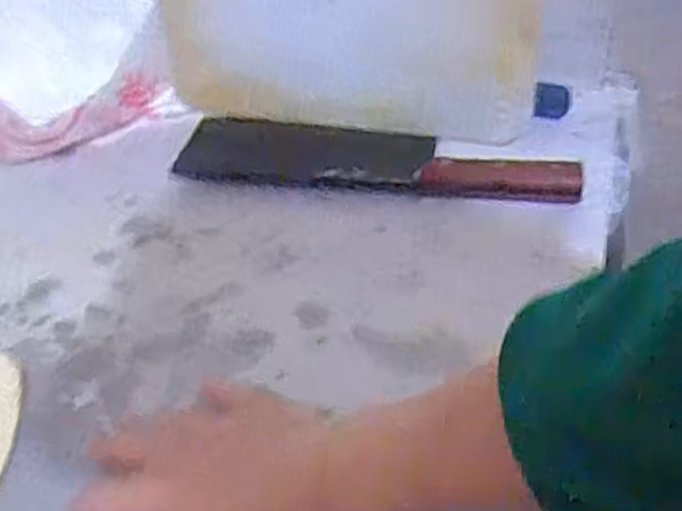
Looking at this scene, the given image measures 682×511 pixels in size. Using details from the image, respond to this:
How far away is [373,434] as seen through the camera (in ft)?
1.293

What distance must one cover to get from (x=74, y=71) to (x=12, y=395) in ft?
1.279

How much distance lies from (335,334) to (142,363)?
4.66 inches

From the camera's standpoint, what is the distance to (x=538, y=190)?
0.605 m

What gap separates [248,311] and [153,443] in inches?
4.61

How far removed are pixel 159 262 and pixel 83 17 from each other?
0.284 metres

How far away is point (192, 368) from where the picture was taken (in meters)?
0.511

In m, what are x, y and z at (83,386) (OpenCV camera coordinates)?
(-0.151, 0.077, 0.504)

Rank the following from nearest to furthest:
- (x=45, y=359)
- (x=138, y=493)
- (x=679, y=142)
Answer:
1. (x=138, y=493)
2. (x=45, y=359)
3. (x=679, y=142)

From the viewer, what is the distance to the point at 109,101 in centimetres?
65.8

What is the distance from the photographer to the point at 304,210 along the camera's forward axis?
595mm

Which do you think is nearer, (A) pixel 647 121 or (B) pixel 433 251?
(B) pixel 433 251

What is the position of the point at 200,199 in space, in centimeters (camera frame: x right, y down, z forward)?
(-10.1, -4.1, 62.1)

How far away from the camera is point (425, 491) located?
39.0 centimetres

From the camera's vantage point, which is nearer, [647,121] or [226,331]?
[226,331]

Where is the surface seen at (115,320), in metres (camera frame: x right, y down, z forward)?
(-0.143, 0.042, 0.544)

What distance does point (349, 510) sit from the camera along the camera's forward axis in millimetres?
394

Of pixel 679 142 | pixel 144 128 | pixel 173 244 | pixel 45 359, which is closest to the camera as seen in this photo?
pixel 45 359

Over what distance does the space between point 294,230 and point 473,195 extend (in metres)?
0.133

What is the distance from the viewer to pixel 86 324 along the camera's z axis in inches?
21.40

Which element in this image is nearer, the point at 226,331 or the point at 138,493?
the point at 138,493

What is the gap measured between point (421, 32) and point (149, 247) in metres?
0.259

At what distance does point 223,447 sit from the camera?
1.381ft
